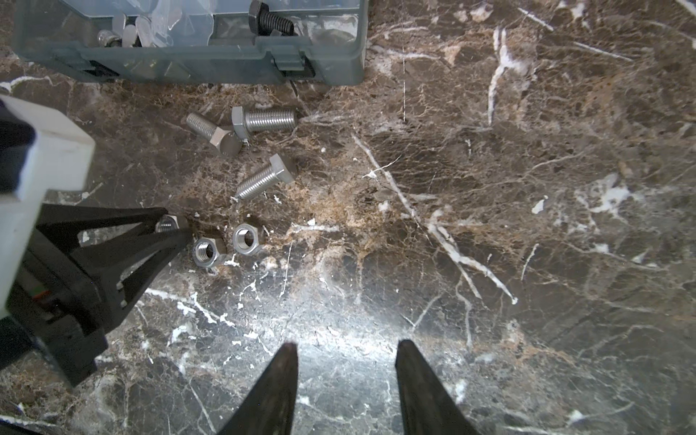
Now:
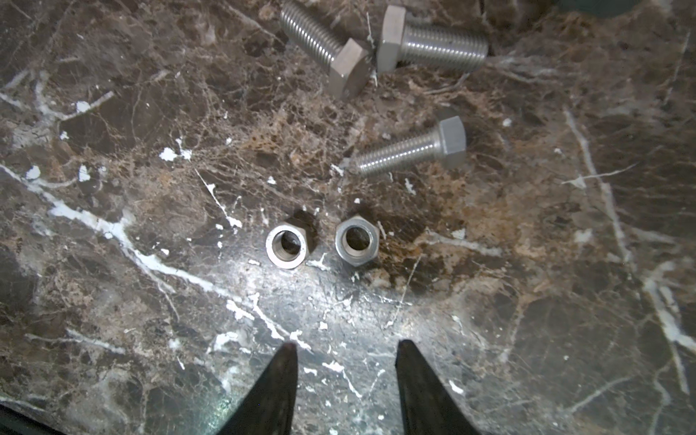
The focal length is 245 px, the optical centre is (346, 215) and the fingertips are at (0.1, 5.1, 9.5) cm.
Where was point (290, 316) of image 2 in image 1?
[218, 304]
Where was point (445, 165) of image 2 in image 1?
[291, 182]
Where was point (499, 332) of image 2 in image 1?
[351, 283]
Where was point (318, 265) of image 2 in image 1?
[231, 263]
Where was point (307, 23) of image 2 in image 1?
[201, 122]
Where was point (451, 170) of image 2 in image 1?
[298, 184]
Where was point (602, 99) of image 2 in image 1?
[371, 125]
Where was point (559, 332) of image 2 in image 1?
[388, 273]
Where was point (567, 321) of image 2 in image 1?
[390, 264]
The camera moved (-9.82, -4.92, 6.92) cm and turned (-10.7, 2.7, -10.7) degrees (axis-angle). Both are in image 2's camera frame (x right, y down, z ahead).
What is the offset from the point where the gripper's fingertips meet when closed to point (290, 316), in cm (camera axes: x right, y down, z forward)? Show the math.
Same point in image 1: (218, 304)
Lens distortion: small
Corrected for the turn = (218, 304) rotated by (10.7, -2.7, 10.7) degrees = (198, 231)
Disparity in x = 198 - 290 = -92 px
Pixels from centre = 198 - 346 = -148 px
Depth = (focal length * move right - pixels from centre * move ahead) / disparity = (245 * (-9.82) - (-148) * 6.92) / (-92) = (-2405.9 - (-1024.16)) / (-92) = -1381.74 / (-92) = 15.0 cm
Right of the camera ~ -3.4 cm
Down from the camera ~ 5.8 cm
From the fingertips = (right, down, depth) - fingertips = (-3.4, 5.8, 15.0) - (0.1, 5.1, 9.5) = (-3.5, 0.7, 5.5) cm
Would closing now pinch that exact spot? no
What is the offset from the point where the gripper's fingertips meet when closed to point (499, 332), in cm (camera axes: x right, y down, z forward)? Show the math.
Same point in image 1: (351, 283)
Lens distortion: small
Corrected for the turn = (351, 283) rotated by (10.7, -2.7, 10.7) degrees = (331, 235)
Disparity in x = 331 - 499 = -168 px
Pixels from centre = 331 - 346 = -15 px
Depth = (focal length * move right - pixels from centre * move ahead) / disparity = (245 * (-9.82) - (-15) * 6.92) / (-168) = (-2405.9 - (-103.8)) / (-168) = -2302.1 / (-168) = 13.7 cm
Right of the camera ~ 8.5 cm
Down from the camera ~ 6.2 cm
From the fingertips = (right, down, depth) - fingertips = (8.5, 6.2, 13.7) - (0.1, 5.1, 9.5) = (8.4, 1.1, 4.2) cm
Would closing now pinch that exact spot? no
